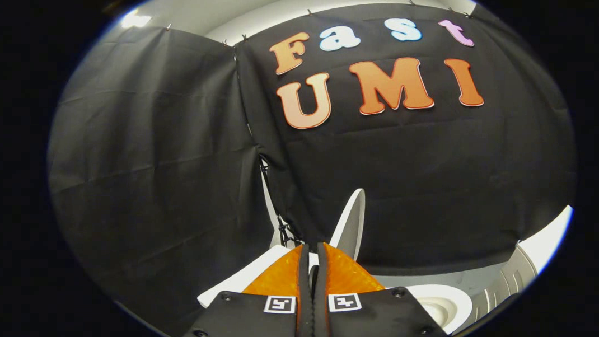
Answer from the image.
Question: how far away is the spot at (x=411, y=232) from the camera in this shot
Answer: 84.8 cm

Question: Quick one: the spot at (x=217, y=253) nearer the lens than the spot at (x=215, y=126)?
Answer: yes

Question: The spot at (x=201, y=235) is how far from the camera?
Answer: 76.1 cm

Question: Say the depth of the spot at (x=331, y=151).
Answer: 101.4 cm

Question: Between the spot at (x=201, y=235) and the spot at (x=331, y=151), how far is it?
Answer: 86.5 cm

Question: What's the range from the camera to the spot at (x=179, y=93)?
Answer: 76.0 cm

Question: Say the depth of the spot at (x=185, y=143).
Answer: 79.4 cm

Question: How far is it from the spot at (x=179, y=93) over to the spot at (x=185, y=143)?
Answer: 33.0 cm

